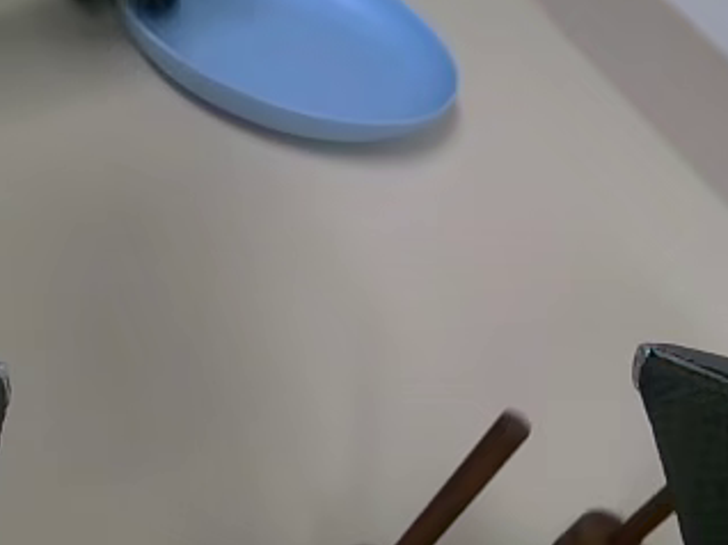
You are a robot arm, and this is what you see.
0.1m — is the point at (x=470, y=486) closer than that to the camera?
no
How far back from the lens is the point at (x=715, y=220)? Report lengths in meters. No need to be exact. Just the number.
0.56
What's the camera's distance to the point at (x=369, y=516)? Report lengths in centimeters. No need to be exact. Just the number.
29
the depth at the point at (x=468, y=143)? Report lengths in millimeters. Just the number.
515
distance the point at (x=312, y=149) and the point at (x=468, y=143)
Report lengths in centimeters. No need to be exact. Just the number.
11
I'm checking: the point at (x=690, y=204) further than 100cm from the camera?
no
